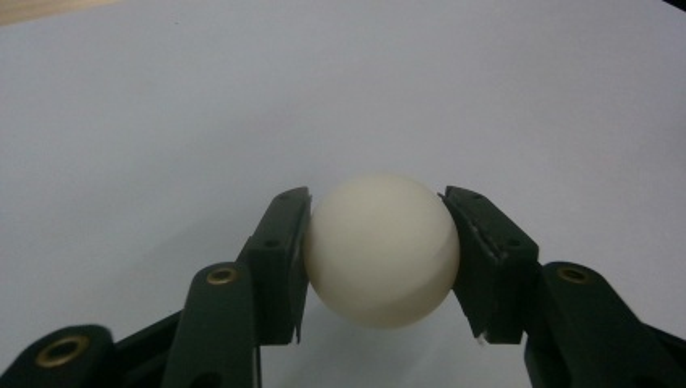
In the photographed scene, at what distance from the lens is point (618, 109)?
0.761 ft

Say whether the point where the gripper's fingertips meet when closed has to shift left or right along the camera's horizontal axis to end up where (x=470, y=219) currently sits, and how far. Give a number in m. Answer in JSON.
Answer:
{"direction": "right", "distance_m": 0.017}

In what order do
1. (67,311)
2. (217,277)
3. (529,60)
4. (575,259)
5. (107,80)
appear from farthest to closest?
(529,60)
(107,80)
(575,259)
(67,311)
(217,277)

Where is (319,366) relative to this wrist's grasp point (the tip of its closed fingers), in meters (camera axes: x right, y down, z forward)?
(-0.019, 0.055, 0.011)

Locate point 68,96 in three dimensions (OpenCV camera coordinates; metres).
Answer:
(-0.137, -0.049, 0.174)

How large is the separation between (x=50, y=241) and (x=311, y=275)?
0.116 meters

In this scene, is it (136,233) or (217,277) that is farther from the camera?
(136,233)

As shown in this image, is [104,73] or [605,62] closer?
[104,73]

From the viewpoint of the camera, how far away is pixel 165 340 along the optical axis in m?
0.064

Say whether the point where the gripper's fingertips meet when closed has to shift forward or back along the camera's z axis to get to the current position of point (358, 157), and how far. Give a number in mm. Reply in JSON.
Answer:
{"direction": "forward", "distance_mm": 66}

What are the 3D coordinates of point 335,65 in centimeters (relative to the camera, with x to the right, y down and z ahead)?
(-0.4, -7.9, 21.6)

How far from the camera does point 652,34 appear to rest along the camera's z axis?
29.6 cm

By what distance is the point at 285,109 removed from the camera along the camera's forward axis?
190mm

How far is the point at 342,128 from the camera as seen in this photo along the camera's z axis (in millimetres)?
188

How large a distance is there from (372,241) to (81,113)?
0.173 meters

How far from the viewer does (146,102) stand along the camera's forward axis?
179 mm

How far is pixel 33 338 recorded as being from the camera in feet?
0.382

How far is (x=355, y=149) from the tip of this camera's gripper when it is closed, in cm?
7.5

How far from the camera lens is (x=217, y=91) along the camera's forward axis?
0.623 ft

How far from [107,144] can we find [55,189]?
0.094 feet

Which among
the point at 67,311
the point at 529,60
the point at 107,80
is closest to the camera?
the point at 67,311

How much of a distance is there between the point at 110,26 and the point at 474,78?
0.227 meters

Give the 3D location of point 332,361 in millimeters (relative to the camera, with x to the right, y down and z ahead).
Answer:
(-3, 60, 125)

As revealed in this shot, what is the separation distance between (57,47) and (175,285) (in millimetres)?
160

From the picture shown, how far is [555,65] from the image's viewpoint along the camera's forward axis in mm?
250

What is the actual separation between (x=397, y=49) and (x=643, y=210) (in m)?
0.170
